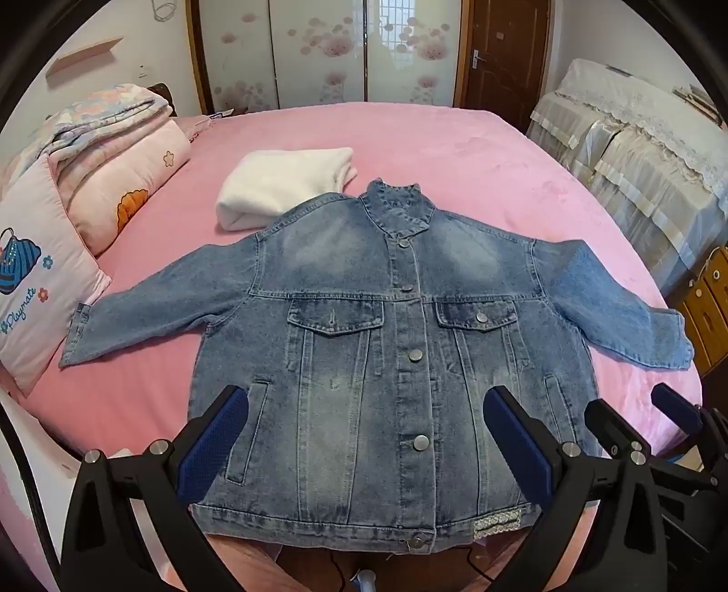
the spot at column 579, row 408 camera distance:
27.5cm
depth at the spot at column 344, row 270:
42.5cm
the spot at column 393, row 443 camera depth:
27.7cm
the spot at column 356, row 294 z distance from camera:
39.9cm
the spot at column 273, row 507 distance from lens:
23.3cm
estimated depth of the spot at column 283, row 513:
23.1cm
